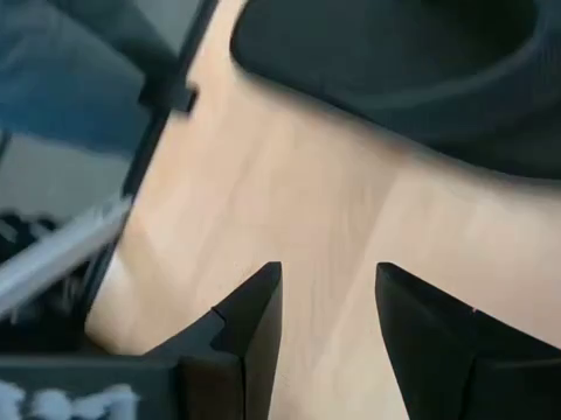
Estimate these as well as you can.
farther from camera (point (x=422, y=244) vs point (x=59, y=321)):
Point (x=59, y=321).
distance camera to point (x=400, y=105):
18 cm.
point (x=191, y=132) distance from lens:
29 cm.
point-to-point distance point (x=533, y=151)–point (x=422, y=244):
7 cm.
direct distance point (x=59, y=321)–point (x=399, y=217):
27 cm.
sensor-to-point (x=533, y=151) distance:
18 cm.
